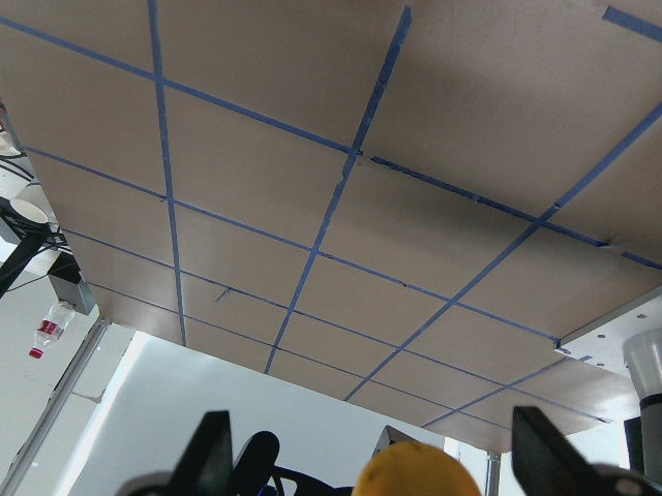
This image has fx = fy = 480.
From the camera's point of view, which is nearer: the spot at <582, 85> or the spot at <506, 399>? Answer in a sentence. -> Pretty sure it's the spot at <582, 85>.
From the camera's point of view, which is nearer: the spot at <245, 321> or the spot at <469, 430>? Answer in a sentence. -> Pretty sure it's the spot at <245, 321>.
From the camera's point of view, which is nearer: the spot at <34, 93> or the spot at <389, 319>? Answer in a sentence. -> Pretty sure it's the spot at <34, 93>.
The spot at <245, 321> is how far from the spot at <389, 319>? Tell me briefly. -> 356 mm or so.
